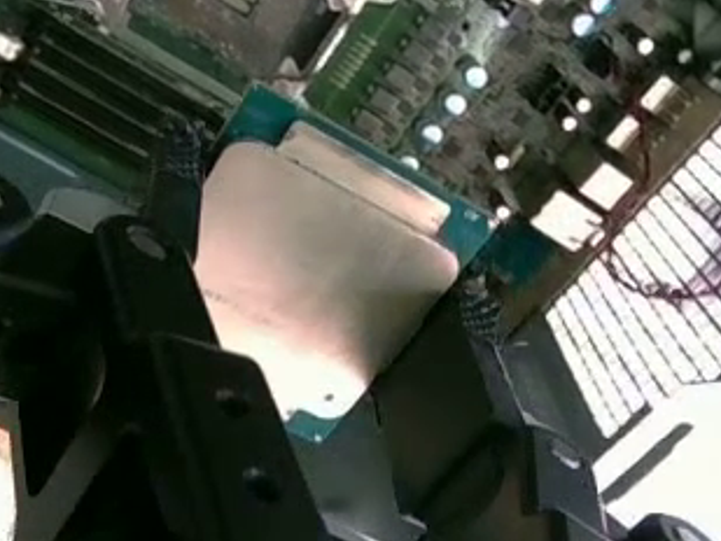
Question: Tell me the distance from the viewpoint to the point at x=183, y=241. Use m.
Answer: 0.118 meters.

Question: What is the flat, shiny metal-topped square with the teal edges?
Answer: It is a computer processor chip.

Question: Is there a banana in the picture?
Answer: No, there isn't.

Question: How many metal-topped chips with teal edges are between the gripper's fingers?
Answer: Just one.

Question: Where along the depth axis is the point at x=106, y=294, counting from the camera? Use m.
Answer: 0.096 meters.

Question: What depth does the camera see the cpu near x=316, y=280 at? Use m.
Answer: 0.147 meters.

